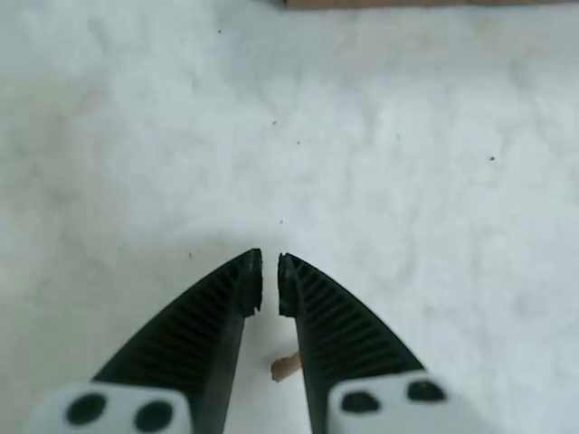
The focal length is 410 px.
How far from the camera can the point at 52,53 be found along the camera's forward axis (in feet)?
0.526

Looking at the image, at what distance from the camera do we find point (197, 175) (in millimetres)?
156

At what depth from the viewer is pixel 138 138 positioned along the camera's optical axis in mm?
157

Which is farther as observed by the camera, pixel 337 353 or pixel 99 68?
pixel 99 68

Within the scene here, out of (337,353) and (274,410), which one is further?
(274,410)

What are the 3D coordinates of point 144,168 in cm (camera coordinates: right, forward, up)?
(-5.8, 15.6, 1.9)

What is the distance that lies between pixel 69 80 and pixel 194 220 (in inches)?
2.91

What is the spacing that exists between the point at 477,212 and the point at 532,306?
40mm

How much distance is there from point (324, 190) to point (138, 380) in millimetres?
95

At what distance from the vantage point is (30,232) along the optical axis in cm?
15.3

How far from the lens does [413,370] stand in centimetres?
8.9

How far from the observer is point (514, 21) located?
0.159 metres

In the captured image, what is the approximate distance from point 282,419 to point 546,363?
0.326ft

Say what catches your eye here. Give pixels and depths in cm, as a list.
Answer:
- small tan fleck [287,366]: 14.7 cm

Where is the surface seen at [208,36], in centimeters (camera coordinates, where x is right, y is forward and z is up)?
(-3.5, 16.1, 7.1)

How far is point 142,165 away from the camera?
156 mm

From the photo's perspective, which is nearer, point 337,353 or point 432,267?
point 337,353

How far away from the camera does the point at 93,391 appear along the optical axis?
0.078 m
